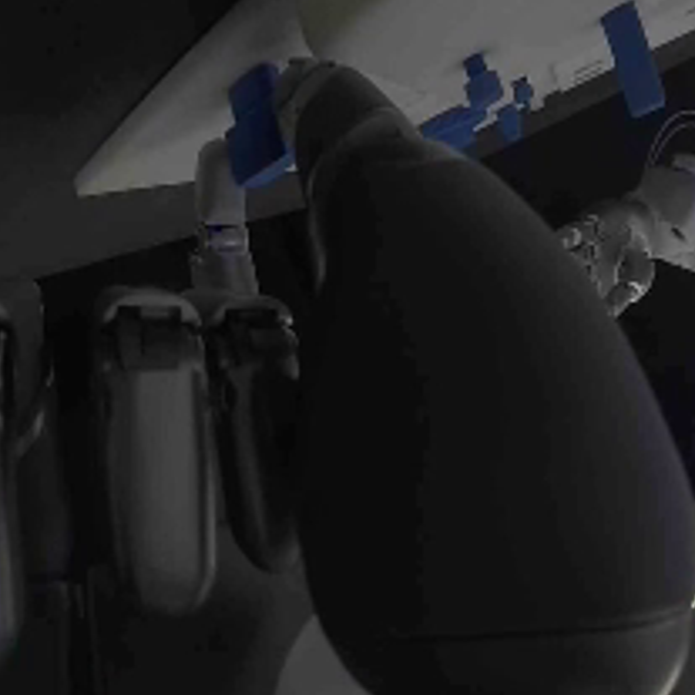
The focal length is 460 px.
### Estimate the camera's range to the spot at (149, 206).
Roughly 23.1 centimeters.

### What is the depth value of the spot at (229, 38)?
The spot at (229, 38) sits about 9.6 centimeters away.

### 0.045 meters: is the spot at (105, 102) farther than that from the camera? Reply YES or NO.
YES

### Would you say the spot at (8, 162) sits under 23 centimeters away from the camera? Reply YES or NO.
YES

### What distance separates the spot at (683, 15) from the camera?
It's about 21.4 centimeters away.

